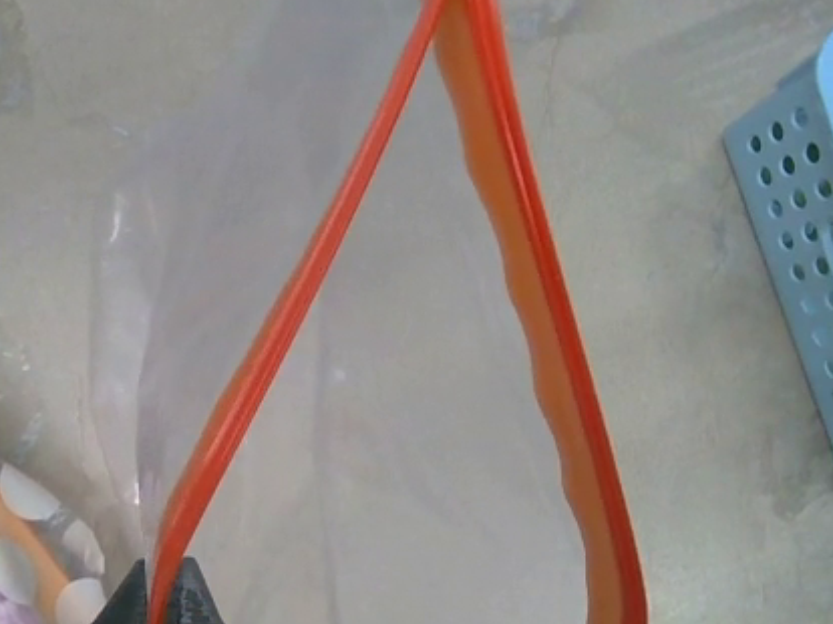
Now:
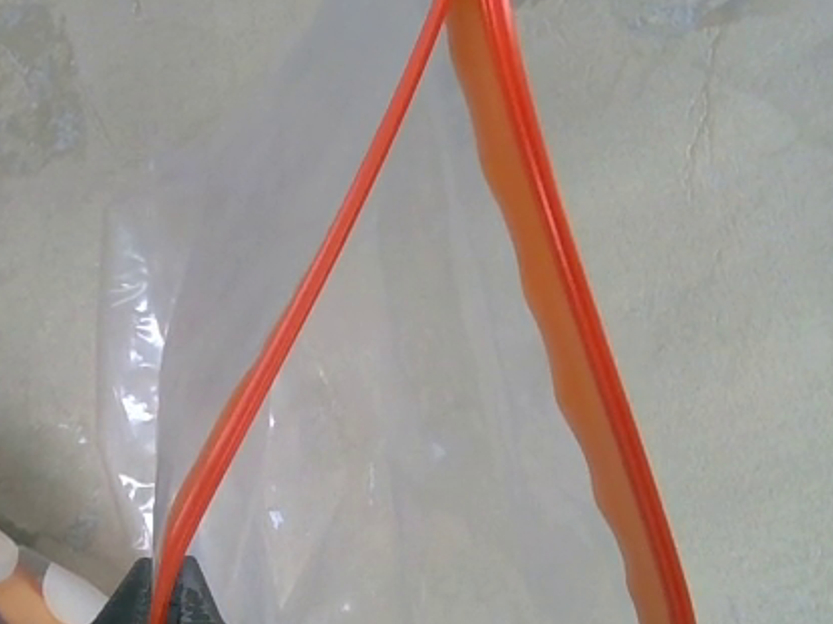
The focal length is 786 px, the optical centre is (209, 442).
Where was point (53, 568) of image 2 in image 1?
[6, 469]
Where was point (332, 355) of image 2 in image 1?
[250, 292]
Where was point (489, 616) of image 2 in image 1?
[381, 515]
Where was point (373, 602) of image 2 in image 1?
[284, 506]
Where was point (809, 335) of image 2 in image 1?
[625, 283]
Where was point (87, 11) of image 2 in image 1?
out of view
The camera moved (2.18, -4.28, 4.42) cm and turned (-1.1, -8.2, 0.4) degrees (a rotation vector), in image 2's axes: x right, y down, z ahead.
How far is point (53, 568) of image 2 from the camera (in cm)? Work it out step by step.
Match in image 1: (6, 469)
Lens distortion: small
With the camera's turn undone = (6, 469) rotated by (1.1, 8.2, -0.4) degrees = (123, 454)
Disparity in y = 454 − 568 = -114 px
Pixels from centre = 454 − 442 = 12 px
Depth = (focal length × move down − pixels from centre × move ahead) ÷ disparity = (786 × (-4.28) − 12 × 4.42) ÷ (-114) = (-3364.08 − 53.04) ÷ (-114) = -3417.12 ÷ (-114) = 30.0 cm
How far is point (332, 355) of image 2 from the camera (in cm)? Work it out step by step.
Match in image 1: (250, 292)
Lens distortion: small
With the camera's turn undone = (250, 292) rotated by (1.1, 8.2, -0.4) degrees = (364, 273)
Disparity in y = 273 − 355 = -82 px
Pixels from centre = 273 − 442 = -169 px
Depth = (focal length × move down − pixels from centre × move ahead) ÷ disparity = (786 × (-4.28) − (-169) × 4.42) ÷ (-82) = (-3364.08 − (-746.98)) ÷ (-82) = -2617.1 ÷ (-82) = 31.9 cm
